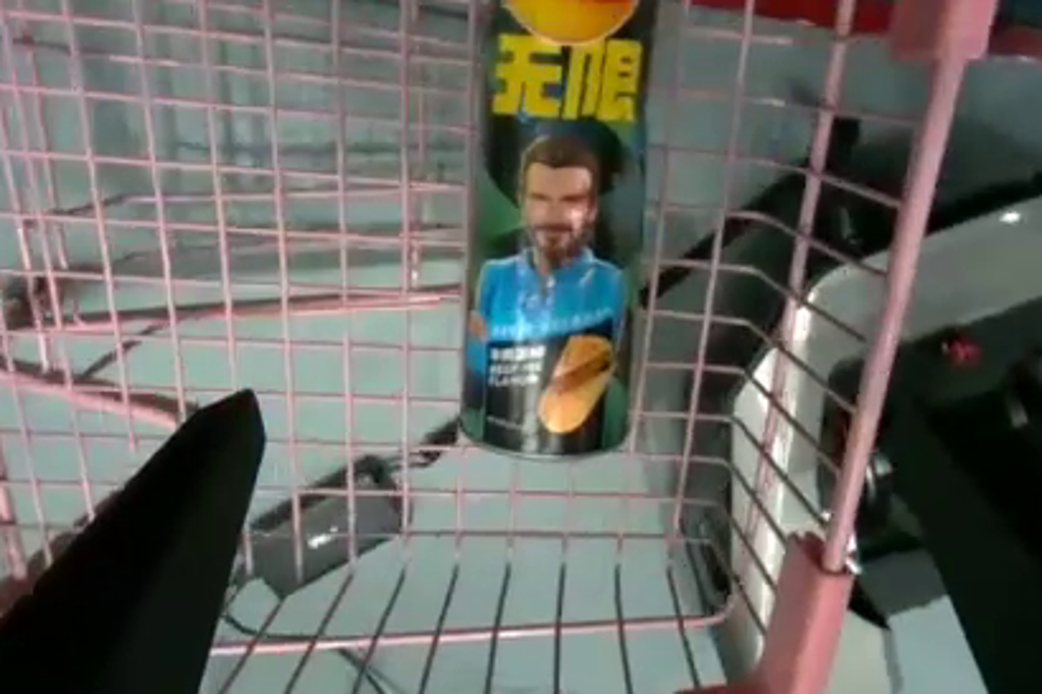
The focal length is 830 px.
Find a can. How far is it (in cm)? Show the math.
Position in the image: (557, 179)
Opposite edges: (474, 212), (644, 223)
Apparent size = sqrt((644 - 474)^2 + (223 - 212)^2) = 170 px
Actual size: about 5.7 cm
Distance = focal length * actual size / apparent size = 830 * 5.7 / 170 = 27.8 cm
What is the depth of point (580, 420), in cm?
29.9
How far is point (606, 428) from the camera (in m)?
0.305
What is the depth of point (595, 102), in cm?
25.4
